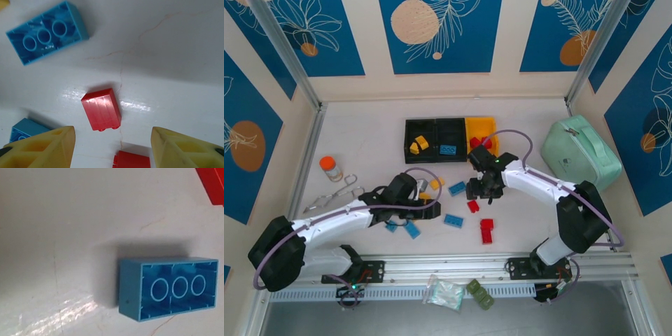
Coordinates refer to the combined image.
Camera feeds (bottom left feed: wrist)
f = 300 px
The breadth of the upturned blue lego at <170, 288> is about 32 millimetres.
